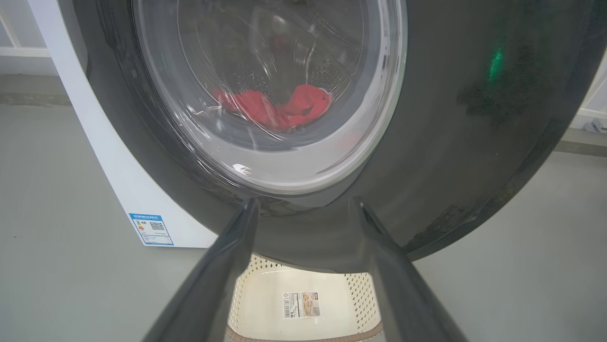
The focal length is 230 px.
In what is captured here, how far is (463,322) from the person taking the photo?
556 mm

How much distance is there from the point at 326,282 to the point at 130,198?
0.470 meters

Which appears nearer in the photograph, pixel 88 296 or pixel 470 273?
pixel 88 296

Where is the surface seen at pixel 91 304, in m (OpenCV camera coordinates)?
(-0.423, 0.243, 0.439)

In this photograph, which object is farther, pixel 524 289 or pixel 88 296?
pixel 524 289

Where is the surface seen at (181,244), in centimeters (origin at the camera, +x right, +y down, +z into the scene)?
(-29.3, 14.8, 55.2)

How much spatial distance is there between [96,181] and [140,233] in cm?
31.0

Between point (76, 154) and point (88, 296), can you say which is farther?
point (76, 154)

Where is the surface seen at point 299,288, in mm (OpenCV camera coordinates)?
(-11, 250, 549)

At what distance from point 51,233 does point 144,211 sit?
11.31 inches

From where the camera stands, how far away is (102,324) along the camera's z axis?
0.420 meters

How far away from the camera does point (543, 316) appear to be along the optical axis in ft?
1.979

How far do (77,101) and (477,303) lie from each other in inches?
37.97

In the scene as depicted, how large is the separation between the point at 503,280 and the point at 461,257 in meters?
0.131

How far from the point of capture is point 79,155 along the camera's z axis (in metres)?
0.741

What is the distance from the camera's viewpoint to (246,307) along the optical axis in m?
0.493

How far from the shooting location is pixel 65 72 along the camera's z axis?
0.312 metres

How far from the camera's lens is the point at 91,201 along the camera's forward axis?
24.28 inches

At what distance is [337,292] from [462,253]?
1.519 ft

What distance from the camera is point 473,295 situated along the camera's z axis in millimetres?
621

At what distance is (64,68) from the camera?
12.16 inches
